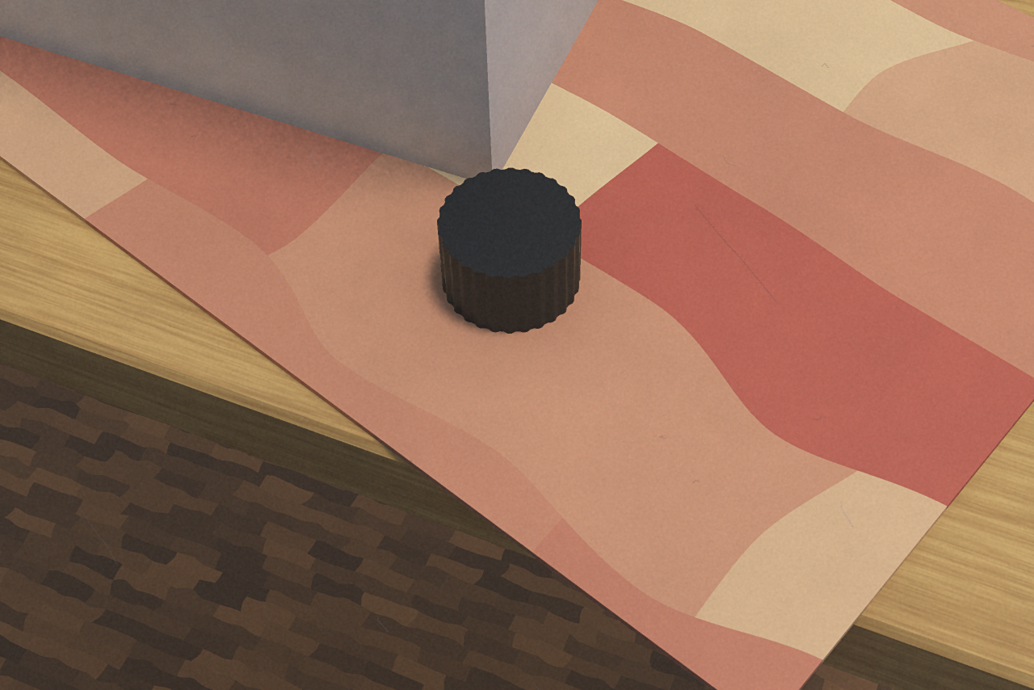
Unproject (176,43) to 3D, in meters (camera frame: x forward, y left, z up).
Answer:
(0.457, 0.094, 0.083)

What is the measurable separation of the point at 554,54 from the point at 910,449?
15.3cm

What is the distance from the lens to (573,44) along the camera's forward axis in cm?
48.1

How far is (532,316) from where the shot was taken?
0.42 metres

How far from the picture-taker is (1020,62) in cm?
47.4

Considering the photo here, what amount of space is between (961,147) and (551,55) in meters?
0.12

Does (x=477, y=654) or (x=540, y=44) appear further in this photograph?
(x=477, y=654)

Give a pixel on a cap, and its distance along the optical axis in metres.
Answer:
[510, 250], 0.407 metres

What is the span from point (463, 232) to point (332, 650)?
90.2 cm

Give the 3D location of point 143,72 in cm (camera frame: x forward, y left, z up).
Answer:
(47.3, 10.7, 7.8)

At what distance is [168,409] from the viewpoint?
432mm

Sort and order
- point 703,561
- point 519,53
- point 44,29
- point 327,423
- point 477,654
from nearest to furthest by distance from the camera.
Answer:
point 703,561
point 327,423
point 519,53
point 44,29
point 477,654

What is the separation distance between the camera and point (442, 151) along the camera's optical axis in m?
0.45

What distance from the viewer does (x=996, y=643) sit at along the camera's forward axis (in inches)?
14.55

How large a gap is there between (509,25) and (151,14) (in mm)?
103

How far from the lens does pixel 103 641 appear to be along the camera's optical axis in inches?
50.05

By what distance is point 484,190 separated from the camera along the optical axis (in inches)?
16.49

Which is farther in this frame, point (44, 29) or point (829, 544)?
point (44, 29)
